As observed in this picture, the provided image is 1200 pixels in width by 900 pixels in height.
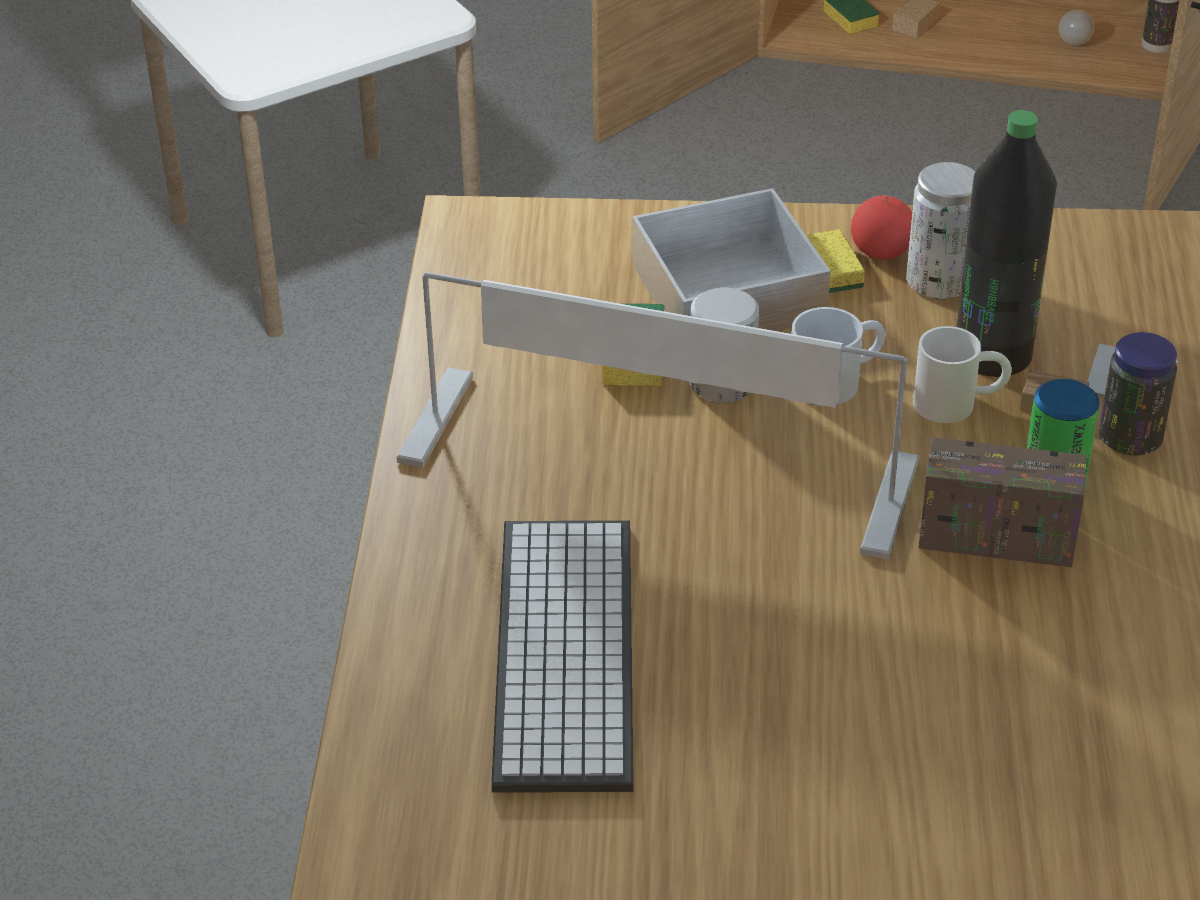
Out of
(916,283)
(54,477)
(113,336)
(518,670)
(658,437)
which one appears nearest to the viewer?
(518,670)

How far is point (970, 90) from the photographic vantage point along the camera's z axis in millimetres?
4306

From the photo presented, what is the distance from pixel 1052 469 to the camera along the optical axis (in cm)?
228.3

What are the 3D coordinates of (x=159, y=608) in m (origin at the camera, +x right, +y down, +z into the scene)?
(-0.631, 0.227, 3.275)

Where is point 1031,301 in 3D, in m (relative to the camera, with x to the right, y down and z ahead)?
(0.471, -0.162, 2.497)

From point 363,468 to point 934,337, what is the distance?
49.33 inches

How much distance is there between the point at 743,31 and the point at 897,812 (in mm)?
2522

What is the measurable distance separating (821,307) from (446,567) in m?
0.53

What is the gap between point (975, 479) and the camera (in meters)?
2.27

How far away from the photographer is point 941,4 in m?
4.52

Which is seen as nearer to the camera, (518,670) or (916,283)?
(518,670)

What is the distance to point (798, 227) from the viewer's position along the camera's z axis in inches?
104.62

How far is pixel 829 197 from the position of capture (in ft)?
13.26

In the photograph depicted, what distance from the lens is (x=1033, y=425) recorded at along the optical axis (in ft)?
7.71

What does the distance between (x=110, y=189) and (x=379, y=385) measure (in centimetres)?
76.8

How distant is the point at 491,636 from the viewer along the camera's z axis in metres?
2.25

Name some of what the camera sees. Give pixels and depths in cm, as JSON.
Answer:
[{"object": "jar", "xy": [1138, 393], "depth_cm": 238.7}]
